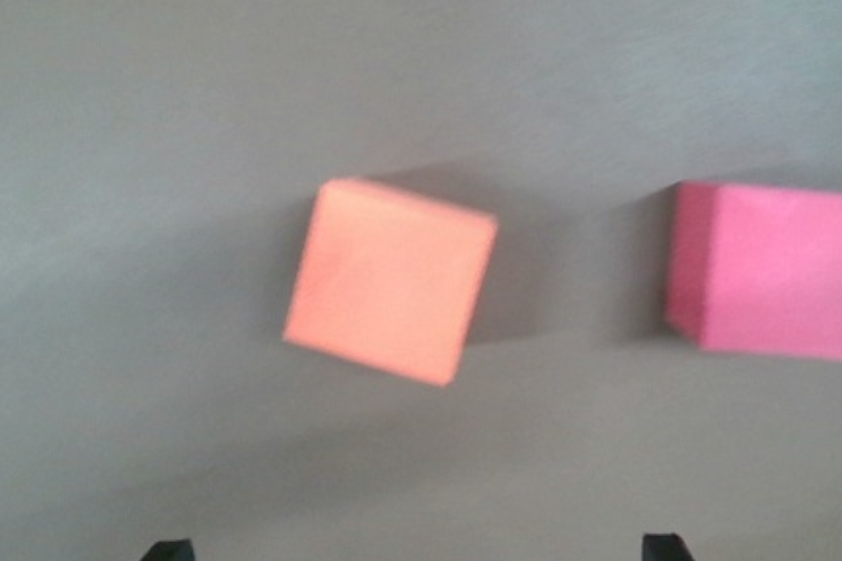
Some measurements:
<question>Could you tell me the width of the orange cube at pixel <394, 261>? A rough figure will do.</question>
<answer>Best guess: 63mm.</answer>
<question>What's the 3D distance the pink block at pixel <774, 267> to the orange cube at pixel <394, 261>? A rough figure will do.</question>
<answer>134mm or so.</answer>
